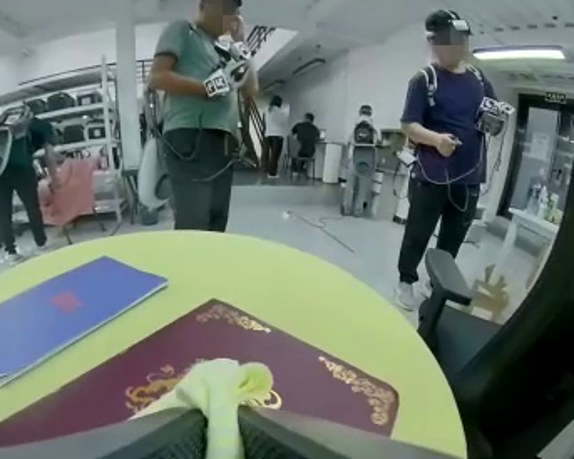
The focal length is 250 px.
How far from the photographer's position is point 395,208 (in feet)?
12.926

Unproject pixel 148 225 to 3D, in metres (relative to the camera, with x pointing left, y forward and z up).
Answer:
(1.714, 2.853, 0.103)

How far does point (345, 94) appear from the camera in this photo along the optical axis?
4.683m

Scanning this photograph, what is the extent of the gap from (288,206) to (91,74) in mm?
3256

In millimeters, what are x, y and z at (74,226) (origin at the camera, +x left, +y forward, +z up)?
(2692, 2540, 151)

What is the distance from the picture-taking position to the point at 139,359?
122mm

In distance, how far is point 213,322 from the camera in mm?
168

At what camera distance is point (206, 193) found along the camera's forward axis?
120.8cm

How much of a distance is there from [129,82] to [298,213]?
118.46 inches

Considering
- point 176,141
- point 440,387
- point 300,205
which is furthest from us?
point 300,205

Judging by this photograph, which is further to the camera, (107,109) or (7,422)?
(107,109)

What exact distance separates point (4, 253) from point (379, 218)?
16.405 ft

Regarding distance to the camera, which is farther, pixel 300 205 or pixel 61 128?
pixel 300 205

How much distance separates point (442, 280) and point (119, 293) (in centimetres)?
62.8

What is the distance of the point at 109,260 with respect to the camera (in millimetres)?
316

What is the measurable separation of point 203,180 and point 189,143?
186mm

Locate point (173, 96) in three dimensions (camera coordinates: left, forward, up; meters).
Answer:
(0.506, 1.092, 0.661)

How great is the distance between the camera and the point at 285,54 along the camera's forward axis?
14.972 ft

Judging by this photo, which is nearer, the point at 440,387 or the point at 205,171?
the point at 440,387

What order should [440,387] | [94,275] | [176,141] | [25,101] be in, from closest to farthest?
[440,387] < [94,275] < [176,141] < [25,101]

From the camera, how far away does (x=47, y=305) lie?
19.5 cm

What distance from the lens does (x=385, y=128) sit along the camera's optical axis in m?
3.904

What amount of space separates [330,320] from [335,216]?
3598 millimetres
